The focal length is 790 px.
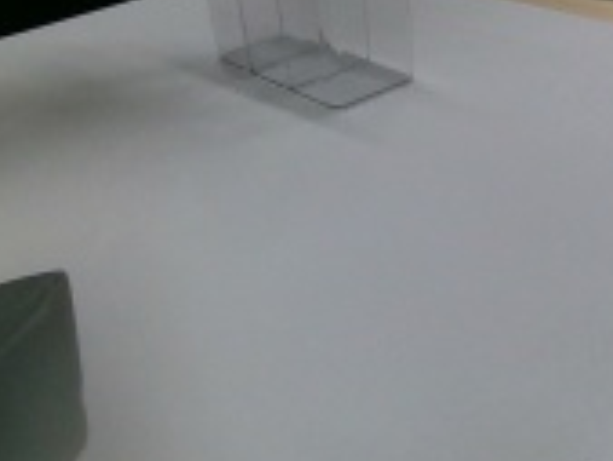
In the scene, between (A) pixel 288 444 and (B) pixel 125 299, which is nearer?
(A) pixel 288 444

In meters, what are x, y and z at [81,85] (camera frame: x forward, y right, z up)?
(0.508, -0.137, 0.090)

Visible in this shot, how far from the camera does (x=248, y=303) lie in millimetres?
293

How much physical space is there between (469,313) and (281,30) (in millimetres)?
223

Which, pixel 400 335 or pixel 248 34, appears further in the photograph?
pixel 248 34

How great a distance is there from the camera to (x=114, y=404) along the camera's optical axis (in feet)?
0.844

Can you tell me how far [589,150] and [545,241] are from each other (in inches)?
3.12

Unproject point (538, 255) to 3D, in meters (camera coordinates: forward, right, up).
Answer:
(0.291, 0.088, -0.010)

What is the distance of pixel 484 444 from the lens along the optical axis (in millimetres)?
218

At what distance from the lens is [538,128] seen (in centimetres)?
37.9

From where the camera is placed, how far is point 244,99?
454mm

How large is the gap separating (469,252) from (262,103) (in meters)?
0.189

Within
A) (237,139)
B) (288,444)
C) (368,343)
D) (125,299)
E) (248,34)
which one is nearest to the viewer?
(288,444)

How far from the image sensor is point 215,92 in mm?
470

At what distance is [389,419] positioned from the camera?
0.233 meters

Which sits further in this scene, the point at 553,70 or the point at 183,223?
the point at 553,70

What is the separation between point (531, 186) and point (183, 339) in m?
0.160

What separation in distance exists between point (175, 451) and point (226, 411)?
1.9 centimetres

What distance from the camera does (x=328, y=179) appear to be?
0.362 m

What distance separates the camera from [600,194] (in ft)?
1.052

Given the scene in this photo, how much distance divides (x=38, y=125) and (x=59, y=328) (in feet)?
1.316

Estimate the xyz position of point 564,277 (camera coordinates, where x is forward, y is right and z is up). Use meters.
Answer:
(0.277, 0.094, -0.017)

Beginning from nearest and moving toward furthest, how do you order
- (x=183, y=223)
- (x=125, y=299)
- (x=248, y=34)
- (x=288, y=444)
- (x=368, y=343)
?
(x=288, y=444) < (x=368, y=343) < (x=125, y=299) < (x=183, y=223) < (x=248, y=34)
